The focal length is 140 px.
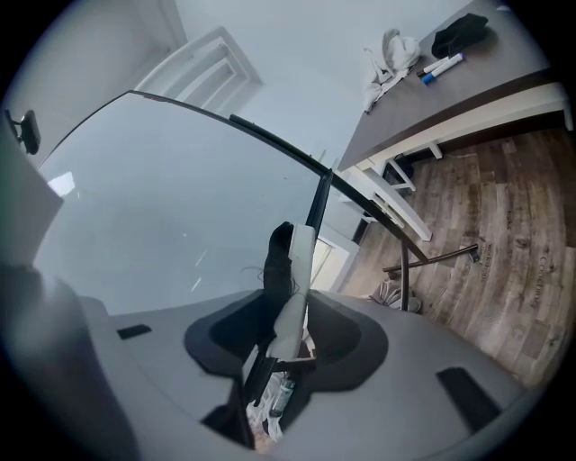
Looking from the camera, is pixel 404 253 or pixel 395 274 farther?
pixel 395 274

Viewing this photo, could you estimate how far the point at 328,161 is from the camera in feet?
3.598

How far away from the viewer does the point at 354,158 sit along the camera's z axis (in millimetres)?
444

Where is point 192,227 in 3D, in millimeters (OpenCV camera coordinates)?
(-163, 3, 196)

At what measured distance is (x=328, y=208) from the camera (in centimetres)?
110.0

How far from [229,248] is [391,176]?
144.1cm

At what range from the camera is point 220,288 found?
18.2 centimetres

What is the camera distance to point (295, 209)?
0.288 meters

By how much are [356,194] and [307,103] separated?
1153 millimetres

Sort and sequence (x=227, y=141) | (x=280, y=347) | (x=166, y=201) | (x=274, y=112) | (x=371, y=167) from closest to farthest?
(x=280, y=347)
(x=166, y=201)
(x=227, y=141)
(x=371, y=167)
(x=274, y=112)

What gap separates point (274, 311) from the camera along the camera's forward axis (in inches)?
3.76

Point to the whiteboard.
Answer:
[163,199]

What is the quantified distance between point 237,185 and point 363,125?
1.997 feet

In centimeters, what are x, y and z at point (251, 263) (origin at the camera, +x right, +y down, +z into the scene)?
(-6.4, 6.2, 21.4)

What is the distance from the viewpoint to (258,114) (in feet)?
3.181

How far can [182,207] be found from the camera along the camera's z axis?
0.199 metres

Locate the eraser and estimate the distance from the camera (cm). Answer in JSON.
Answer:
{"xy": [290, 271], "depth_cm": 10.5}

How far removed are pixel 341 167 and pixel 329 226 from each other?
25.65 inches

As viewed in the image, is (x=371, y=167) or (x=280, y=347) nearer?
(x=280, y=347)
